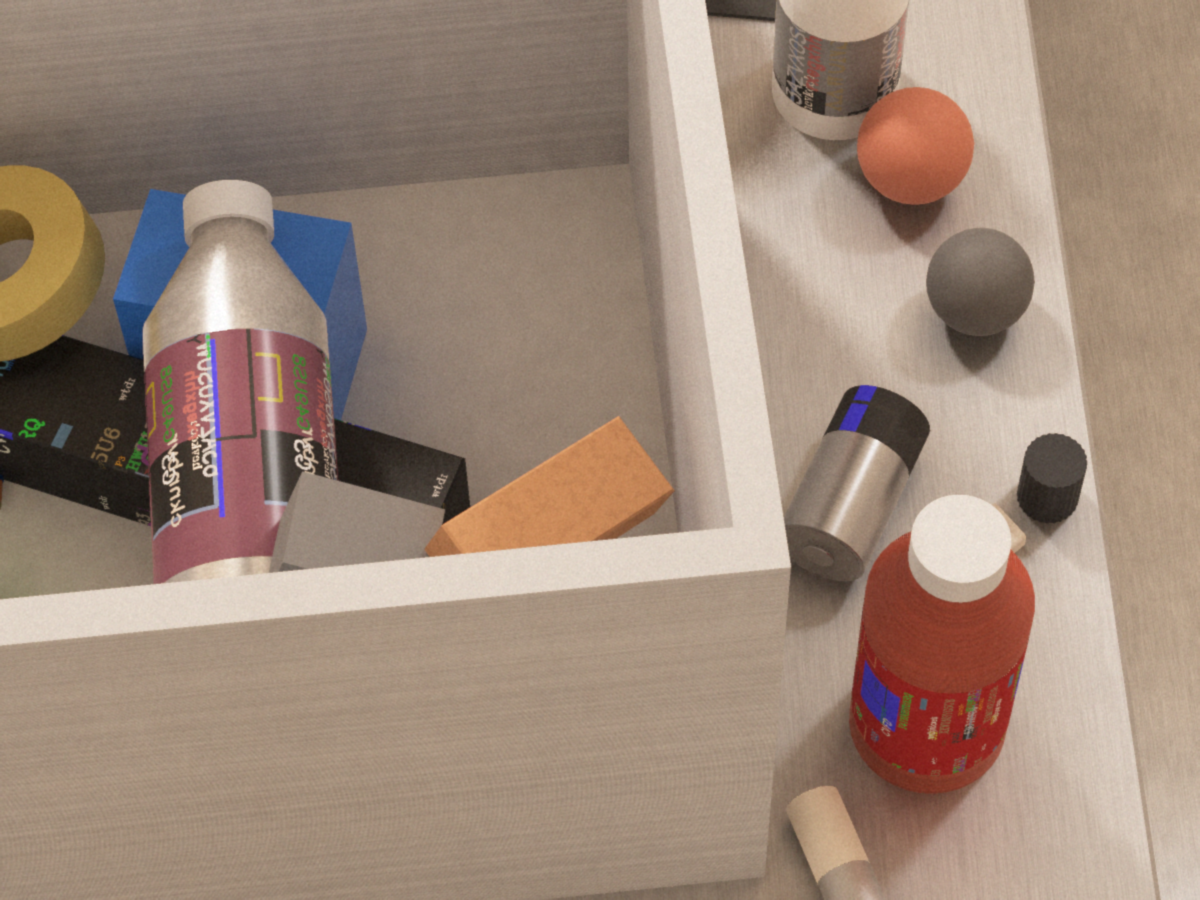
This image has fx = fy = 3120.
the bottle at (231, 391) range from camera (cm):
99.0
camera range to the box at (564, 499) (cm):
94.5
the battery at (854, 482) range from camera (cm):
106.2
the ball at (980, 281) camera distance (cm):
109.8
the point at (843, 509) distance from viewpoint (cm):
105.7
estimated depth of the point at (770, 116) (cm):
117.8
